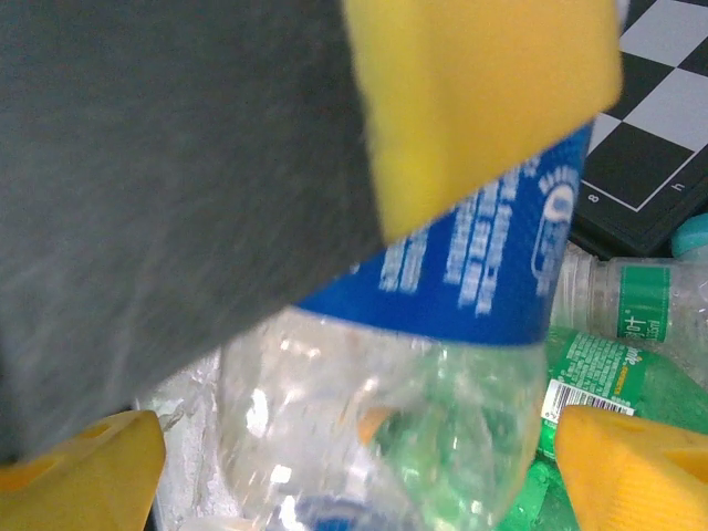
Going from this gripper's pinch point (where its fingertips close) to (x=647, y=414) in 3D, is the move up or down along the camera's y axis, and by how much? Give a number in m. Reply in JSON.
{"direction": "down", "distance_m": 0.021}

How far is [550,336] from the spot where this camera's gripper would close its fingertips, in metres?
0.137

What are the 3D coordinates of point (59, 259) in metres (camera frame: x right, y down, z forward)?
(-0.021, 0.000, 0.030)

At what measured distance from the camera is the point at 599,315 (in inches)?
7.92

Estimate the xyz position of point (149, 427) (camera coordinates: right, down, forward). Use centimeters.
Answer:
(-4.3, 3.3, 8.9)

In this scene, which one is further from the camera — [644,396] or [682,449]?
[644,396]

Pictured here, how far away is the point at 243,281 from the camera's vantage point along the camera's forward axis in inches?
1.14

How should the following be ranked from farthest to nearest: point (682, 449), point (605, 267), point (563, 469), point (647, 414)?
1. point (605, 267)
2. point (647, 414)
3. point (563, 469)
4. point (682, 449)

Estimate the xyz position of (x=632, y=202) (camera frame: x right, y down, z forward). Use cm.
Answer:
(13.9, -3.2, 21.5)

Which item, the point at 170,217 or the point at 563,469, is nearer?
the point at 170,217

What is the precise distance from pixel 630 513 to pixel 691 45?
266 millimetres

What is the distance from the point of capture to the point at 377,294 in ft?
0.203

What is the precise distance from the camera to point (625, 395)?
0.548ft

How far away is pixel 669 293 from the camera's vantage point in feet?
0.607

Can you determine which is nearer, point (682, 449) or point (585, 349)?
point (682, 449)

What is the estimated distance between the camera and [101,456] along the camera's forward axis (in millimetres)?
73

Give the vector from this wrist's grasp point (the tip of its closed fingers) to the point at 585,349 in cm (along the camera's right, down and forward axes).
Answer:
(9.8, 0.0, 9.2)

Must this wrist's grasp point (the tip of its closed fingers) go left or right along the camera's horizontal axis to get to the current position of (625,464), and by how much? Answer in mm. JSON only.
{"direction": "right", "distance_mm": 44}

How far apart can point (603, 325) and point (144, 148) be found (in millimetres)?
221

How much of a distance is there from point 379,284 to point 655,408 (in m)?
0.160

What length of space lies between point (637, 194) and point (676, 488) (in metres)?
0.194

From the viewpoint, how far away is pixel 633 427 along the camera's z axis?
7.9cm

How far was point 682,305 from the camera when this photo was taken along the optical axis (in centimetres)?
18.2

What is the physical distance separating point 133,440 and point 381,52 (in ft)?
0.278

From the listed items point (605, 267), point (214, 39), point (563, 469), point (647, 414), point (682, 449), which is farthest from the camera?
point (605, 267)

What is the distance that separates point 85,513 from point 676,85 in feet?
0.983

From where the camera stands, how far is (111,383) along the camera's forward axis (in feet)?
0.099
